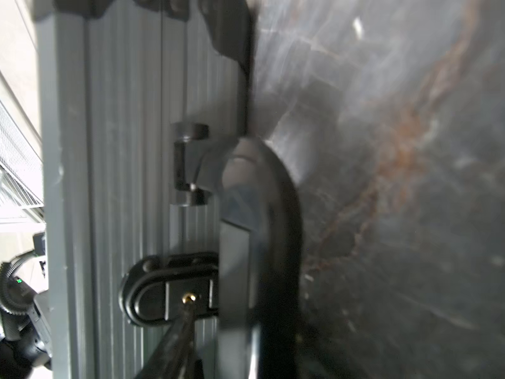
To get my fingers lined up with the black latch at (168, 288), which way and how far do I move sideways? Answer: 34 millimetres to the left
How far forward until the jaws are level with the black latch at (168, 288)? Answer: approx. 6 millimetres
